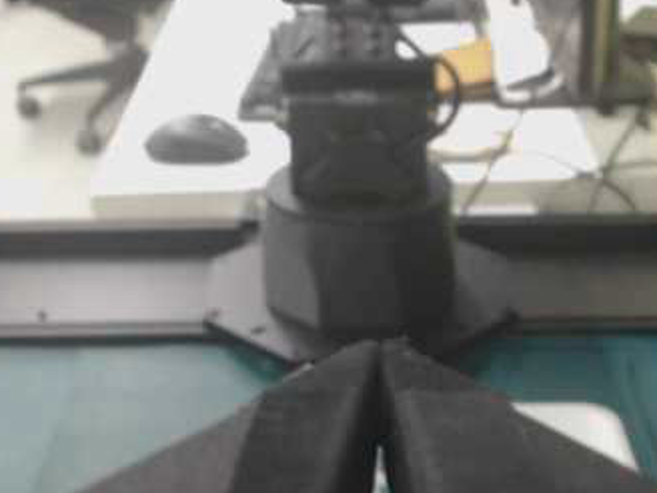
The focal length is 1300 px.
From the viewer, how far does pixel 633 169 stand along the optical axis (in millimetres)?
1199

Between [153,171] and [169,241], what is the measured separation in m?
0.29

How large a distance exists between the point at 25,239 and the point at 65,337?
158mm

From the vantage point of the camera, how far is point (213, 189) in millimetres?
1154

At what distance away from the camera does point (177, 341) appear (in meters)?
0.78

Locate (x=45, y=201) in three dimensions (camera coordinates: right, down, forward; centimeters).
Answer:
(-62.6, -9.8, 291.0)

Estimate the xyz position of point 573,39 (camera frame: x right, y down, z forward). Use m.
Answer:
(0.254, -0.214, 1.366)

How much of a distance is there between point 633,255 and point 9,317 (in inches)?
16.06

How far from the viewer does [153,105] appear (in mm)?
1357

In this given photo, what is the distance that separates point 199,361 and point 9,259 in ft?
0.76

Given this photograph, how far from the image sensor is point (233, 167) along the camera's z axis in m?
1.20

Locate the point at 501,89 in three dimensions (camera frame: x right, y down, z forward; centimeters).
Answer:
(17.7, -16.0, 134.8)

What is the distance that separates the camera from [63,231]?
916mm

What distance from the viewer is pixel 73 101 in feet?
11.57

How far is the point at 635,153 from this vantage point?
1.23m

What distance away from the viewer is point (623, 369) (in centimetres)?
72.4
